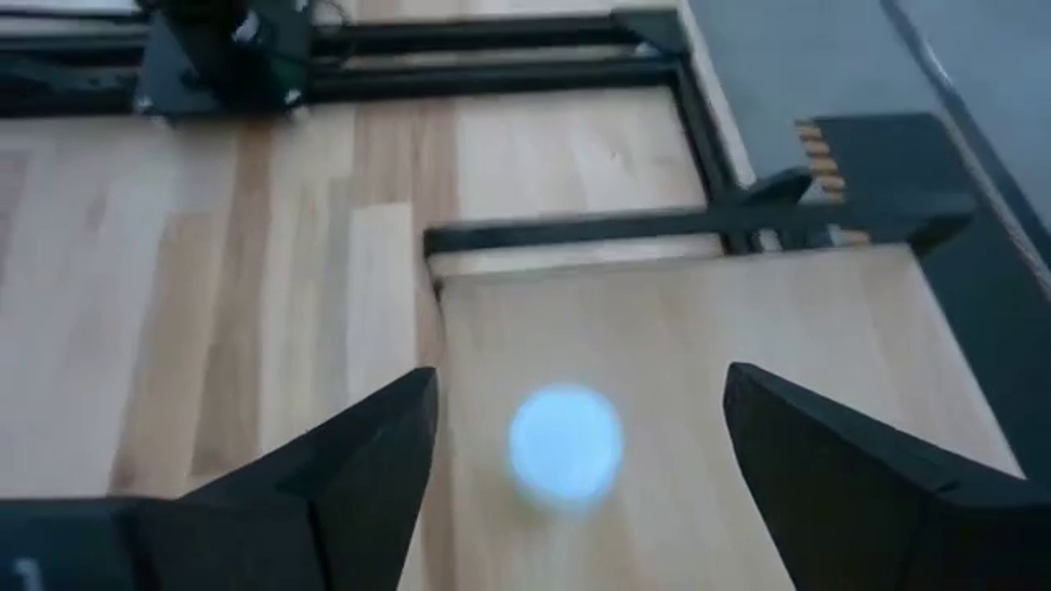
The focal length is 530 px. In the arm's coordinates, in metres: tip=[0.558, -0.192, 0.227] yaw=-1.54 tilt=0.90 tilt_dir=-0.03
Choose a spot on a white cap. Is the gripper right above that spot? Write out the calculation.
White cap: at (567, 437)
Spot straight below the gripper: (570, 415)
Error right in the picture ≈ 0.000 m
Error up in the picture ≈ -0.005 m
Picture right, in the arm's axes = (cos(yaw), sin(yaw)) = (cos(-1.54), sin(-1.54)) = (0.031, -1.000)
Picture up, in the arm's axes = (-sin(yaw), cos(yaw)) = (1.000, 0.031)
Move = error right × picture right + error up × picture up = 0.000 × (0.031, -1.000) + (-0.005) × (1.000, 0.031) = (-0.005, 0.000) m
Target = tip + move = (0.558, -0.192) + (-0.005, 0.000) = (0.553, -0.192) m
Distance to move = √((-0.005)² + 0.000²) = 0.005 m
Lined up (within 0.02 m)? 0.005 < 0.02, so yes
